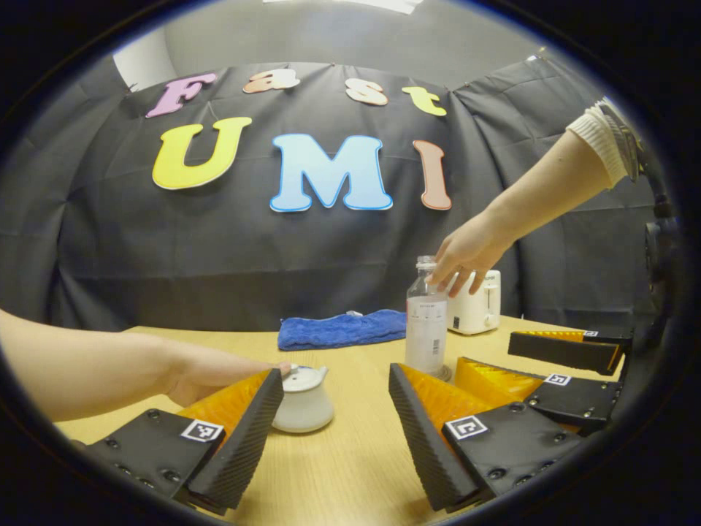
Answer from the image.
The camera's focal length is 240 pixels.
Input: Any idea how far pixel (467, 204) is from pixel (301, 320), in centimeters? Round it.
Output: 83 cm
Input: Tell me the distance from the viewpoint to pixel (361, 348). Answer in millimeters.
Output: 521 mm
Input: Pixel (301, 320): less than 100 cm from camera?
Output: yes
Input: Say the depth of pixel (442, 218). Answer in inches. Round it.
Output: 33 in
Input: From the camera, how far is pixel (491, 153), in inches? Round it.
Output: 35 in
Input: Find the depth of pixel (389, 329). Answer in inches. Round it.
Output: 23 in
